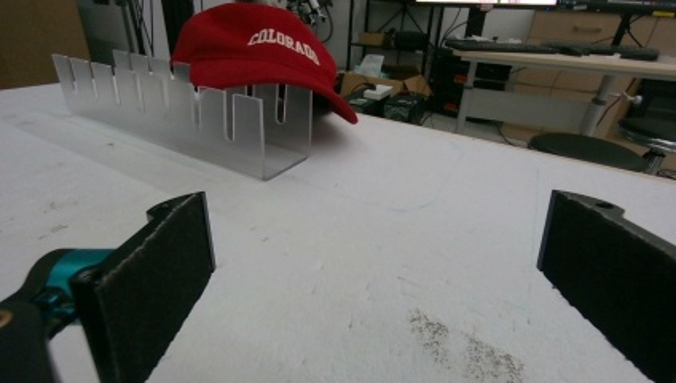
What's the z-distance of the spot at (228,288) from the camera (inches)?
7.0

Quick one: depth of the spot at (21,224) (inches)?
8.5

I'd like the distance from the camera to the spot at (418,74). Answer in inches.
110.4

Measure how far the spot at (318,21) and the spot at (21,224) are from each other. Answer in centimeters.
317.5

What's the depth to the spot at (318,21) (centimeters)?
301.4

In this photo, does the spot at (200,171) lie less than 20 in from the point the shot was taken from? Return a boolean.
true

